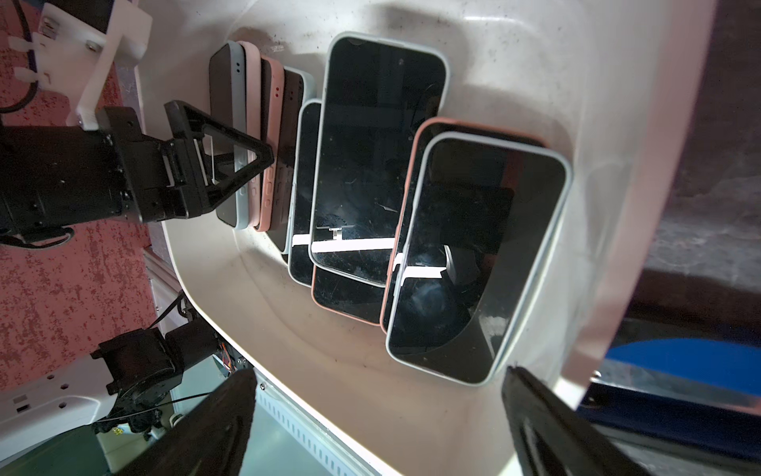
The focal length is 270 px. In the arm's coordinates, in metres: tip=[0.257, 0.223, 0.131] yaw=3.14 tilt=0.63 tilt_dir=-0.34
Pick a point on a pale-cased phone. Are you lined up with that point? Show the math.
Pale-cased phone: at (477, 256)
Where the gripper would land if lowered straight down: (460, 286)
Offset right in the image ~ 0.007 m
Offset up in the image ~ 0.019 m
Image right, in the arm's axes = (cos(yaw), sin(yaw)) = (cos(3.14), sin(3.14)) = (-1.000, 0.002)
Image up, in the arm's axes = (-sin(yaw), cos(yaw)) = (-0.002, -1.000)
Move = offset right * image right + offset up * image up = 0.007 * (-1.000, 0.002) + 0.019 * (-0.002, -1.000) = (-0.007, -0.019) m
Target = tip + move = (0.257, 0.223) + (-0.007, -0.019) = (0.250, 0.204) m
Length of the move = sqrt((-0.007)**2 + (-0.019)**2) = 0.02025 m
Lined up (within 0.02 m)? 0.02025 >= 0.02, so no
